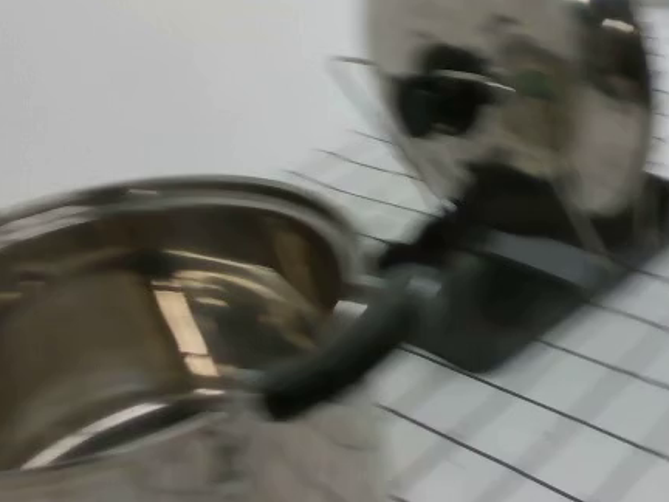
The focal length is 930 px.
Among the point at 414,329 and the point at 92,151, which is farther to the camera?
the point at 92,151

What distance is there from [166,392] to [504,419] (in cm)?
18.2

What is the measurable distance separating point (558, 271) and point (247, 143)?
1.020ft

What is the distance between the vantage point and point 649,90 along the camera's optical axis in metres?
0.483

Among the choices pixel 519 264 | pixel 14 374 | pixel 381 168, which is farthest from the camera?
pixel 381 168

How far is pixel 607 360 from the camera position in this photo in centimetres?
53.1

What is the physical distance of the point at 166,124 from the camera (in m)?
0.728

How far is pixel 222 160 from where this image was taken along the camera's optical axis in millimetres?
778

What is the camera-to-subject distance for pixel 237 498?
1.088 feet

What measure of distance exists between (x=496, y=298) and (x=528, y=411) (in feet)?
0.378

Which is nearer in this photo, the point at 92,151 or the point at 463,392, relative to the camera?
the point at 463,392

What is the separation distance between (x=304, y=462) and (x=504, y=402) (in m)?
0.189

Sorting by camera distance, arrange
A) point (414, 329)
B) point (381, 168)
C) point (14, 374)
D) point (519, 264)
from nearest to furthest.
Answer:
1. point (414, 329)
2. point (14, 374)
3. point (519, 264)
4. point (381, 168)

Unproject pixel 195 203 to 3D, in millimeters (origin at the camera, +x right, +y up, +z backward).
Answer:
(-69, 24, -474)

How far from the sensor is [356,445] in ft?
1.254

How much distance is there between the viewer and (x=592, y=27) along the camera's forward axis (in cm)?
47.5

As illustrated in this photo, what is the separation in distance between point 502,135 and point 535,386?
145 millimetres

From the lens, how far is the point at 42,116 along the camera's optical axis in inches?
25.72

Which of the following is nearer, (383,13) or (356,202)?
(383,13)

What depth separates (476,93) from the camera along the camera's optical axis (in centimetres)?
51.5

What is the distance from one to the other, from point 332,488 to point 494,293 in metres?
0.263

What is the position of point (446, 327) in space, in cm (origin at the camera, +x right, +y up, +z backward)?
(6.9, -4.8, -57.5)

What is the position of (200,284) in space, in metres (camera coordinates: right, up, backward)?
(-0.069, -0.017, -0.487)
